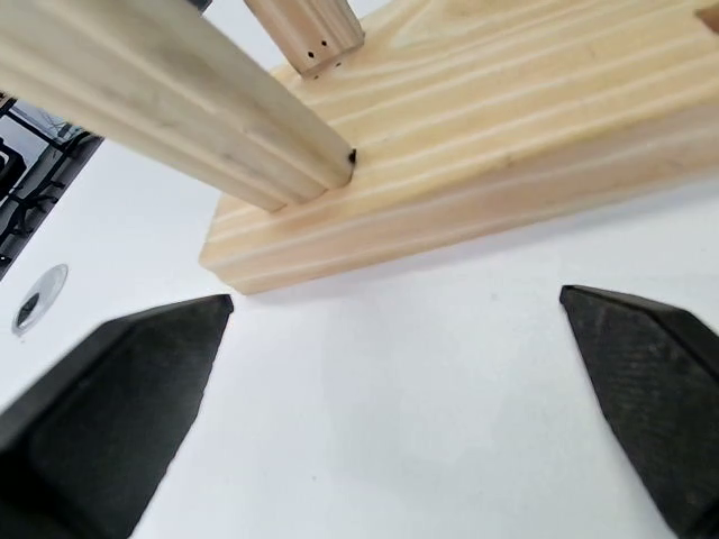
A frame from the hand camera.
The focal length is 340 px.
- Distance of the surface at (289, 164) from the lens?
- Around 0.119 m.
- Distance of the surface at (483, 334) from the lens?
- Around 0.109 m.
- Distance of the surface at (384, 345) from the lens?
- Around 0.122 m.
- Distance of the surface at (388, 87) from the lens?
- Around 0.154 m.
